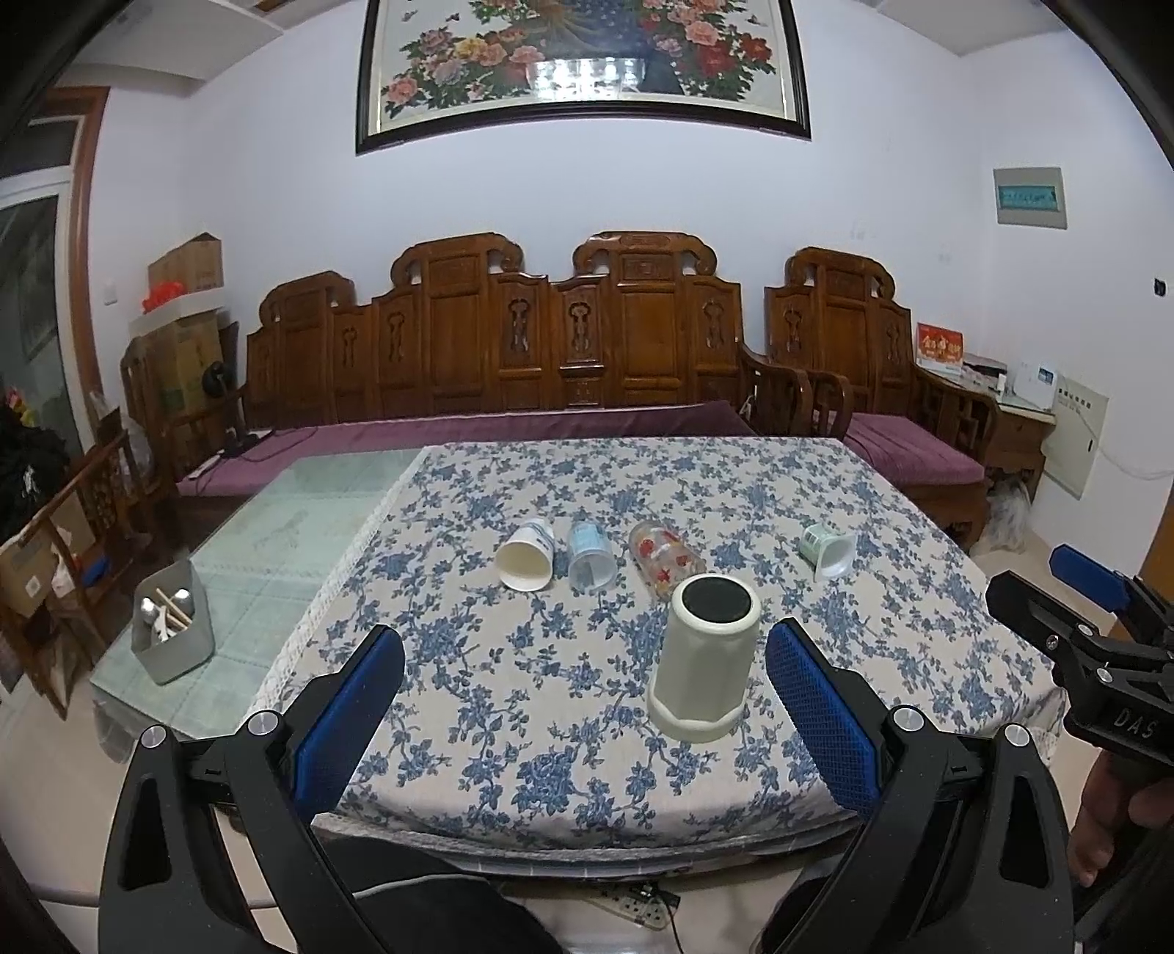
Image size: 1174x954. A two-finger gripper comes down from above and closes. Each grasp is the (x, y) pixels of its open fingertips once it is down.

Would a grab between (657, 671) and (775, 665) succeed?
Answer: No

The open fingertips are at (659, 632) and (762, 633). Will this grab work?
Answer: Yes

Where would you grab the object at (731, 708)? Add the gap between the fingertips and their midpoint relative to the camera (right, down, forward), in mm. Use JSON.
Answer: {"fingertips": [[656, 624], [768, 643]], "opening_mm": 90, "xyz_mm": [97, 104, 328]}

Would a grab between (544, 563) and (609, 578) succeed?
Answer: No

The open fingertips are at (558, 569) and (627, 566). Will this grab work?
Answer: Yes

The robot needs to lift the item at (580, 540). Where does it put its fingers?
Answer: [[558, 553], [624, 565]]

